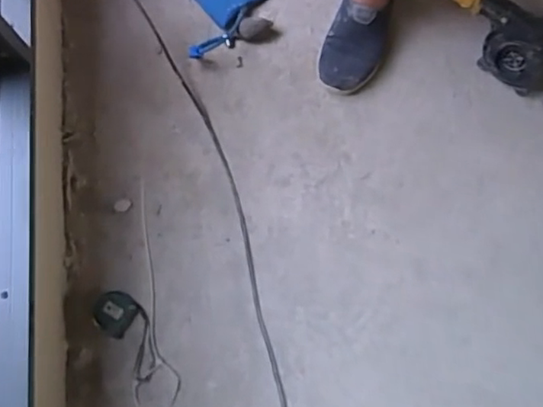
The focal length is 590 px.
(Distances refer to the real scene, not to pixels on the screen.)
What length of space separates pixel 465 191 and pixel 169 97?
54.7 cm

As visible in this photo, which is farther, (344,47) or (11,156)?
(344,47)

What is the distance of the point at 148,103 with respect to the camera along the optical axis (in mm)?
1038

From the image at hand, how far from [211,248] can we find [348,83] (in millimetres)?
376

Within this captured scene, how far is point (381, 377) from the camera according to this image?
3.297 feet

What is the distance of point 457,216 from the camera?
1051 millimetres

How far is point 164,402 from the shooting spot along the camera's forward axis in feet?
3.22

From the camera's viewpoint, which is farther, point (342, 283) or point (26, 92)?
point (342, 283)

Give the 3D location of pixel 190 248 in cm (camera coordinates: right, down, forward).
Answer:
(-14.0, 7.1, 101.1)

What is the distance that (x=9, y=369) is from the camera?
725 millimetres

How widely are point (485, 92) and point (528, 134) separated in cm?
10.5

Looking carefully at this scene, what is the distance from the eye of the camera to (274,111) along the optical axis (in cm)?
105.1

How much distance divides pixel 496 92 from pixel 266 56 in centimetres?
42.4

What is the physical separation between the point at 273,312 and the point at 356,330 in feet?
0.45

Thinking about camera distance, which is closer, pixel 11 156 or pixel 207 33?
pixel 11 156

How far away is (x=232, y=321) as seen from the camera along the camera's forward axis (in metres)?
1.01

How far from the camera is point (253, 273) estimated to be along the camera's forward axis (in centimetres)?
101.4

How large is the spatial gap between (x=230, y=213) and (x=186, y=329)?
201 mm

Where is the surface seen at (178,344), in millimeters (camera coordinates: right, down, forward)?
(-154, 221, 994)

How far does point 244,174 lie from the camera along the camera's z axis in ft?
3.40

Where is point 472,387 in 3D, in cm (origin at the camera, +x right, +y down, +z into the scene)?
(31.2, 28.0, 101.1)
